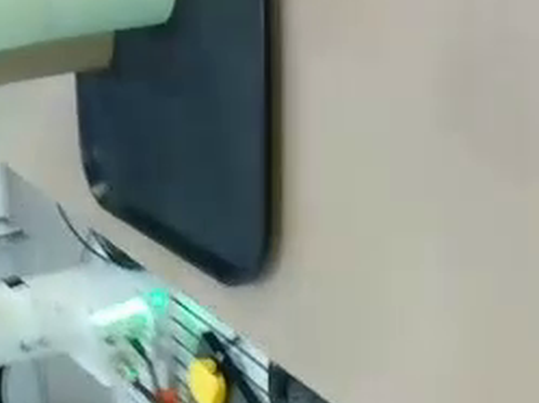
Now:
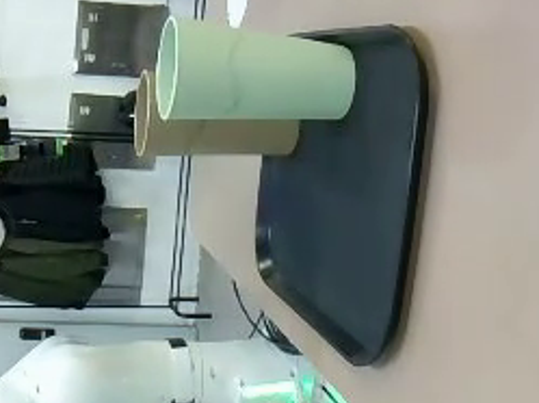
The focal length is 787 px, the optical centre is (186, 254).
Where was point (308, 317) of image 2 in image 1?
[161, 239]
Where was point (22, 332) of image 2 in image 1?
out of view
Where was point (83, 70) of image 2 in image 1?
out of view
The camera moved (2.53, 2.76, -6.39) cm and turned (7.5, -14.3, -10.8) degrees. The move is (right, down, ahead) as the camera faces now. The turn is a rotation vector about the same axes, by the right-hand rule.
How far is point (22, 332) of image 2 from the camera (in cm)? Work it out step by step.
Same point in image 1: out of view, so can't triangulate
Depth ~ 443.0 cm
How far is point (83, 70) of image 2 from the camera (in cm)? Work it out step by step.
Same point in image 1: out of view, so can't triangulate
Depth ~ 424.2 cm
